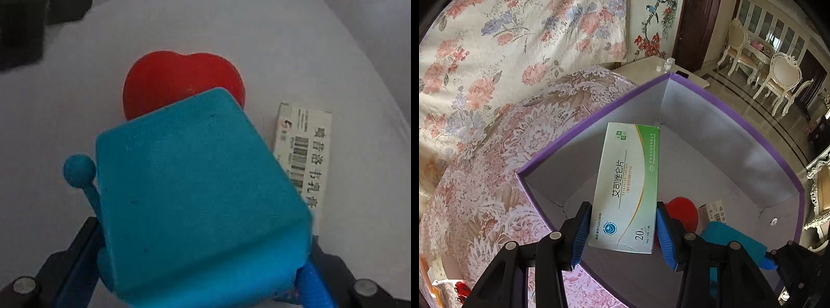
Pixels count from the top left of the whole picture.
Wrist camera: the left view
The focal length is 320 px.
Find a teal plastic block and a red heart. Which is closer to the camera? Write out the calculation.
Teal plastic block: pixel (196, 198), depth ≈ 8.3 cm
Red heart: pixel (176, 77), depth ≈ 16.8 cm
Comparison: 8.3 < 16.8
Closer to the camera: teal plastic block
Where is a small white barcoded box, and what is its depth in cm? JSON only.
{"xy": [305, 152], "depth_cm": 16.8}
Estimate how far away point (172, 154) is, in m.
0.096
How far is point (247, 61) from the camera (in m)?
0.216
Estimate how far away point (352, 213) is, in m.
0.178
